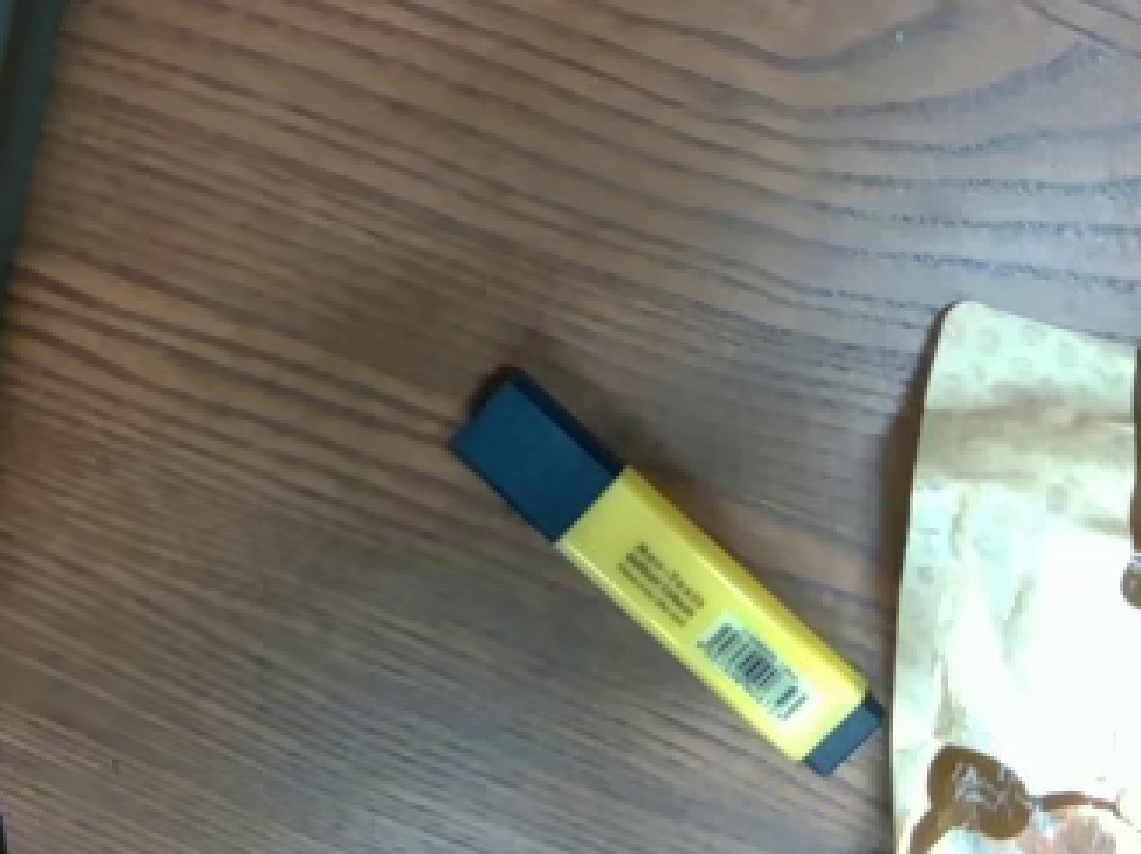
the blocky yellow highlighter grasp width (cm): 2.4
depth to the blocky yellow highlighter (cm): 25.1
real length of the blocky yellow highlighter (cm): 11.5
